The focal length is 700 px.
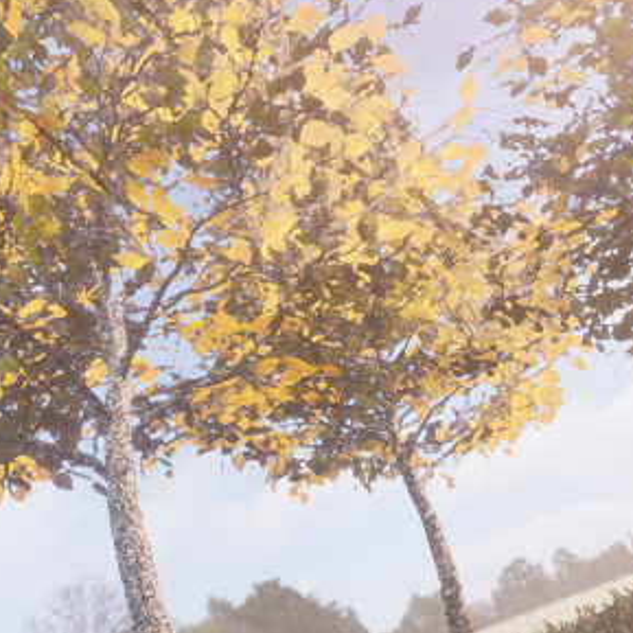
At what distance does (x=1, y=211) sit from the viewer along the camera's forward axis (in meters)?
18.3

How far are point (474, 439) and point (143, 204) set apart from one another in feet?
52.4

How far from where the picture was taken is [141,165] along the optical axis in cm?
1731

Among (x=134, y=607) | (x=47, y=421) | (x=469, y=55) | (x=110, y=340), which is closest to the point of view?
(x=134, y=607)

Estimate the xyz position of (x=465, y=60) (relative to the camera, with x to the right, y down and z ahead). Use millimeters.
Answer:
(4213, -7451, 20314)

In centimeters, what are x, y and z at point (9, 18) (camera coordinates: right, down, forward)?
(-743, -720, 1629)

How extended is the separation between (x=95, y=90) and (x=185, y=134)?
2.52m

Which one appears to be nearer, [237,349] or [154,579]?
[154,579]

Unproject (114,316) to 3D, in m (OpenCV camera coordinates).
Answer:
(-6.85, -0.06, 23.19)

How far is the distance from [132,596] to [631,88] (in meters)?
19.2

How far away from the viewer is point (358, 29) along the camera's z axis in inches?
694

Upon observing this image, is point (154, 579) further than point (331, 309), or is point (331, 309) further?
point (331, 309)

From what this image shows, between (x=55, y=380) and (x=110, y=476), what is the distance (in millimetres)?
9193

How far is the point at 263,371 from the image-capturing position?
1954 cm

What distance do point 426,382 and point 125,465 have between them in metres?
9.68

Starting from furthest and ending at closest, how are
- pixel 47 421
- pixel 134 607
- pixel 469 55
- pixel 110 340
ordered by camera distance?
pixel 47 421, pixel 110 340, pixel 469 55, pixel 134 607

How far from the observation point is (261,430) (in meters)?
26.0

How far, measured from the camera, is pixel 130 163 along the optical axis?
1732 centimetres

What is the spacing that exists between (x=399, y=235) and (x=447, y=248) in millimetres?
2249

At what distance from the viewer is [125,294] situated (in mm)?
31078

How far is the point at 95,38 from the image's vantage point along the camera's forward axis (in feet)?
72.5

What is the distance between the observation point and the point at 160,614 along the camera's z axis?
18021 millimetres
